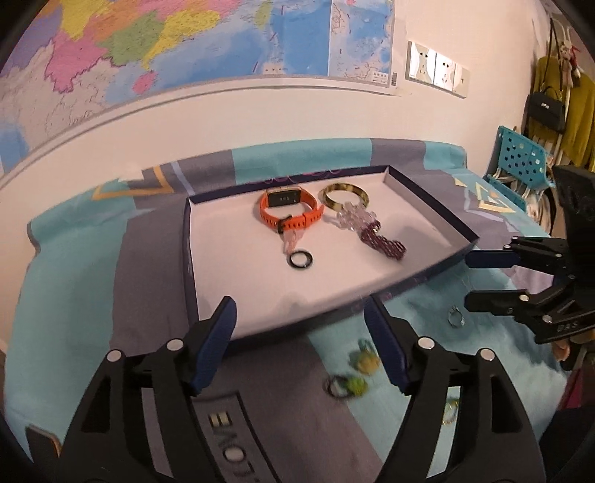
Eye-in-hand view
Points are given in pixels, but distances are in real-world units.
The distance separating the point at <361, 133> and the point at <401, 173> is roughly 13 cm.
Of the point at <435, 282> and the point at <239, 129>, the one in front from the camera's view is the point at <435, 282>.
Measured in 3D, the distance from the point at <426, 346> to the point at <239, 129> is 35 cm.
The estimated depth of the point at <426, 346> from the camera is 7 cm.
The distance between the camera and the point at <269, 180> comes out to 28 cm.
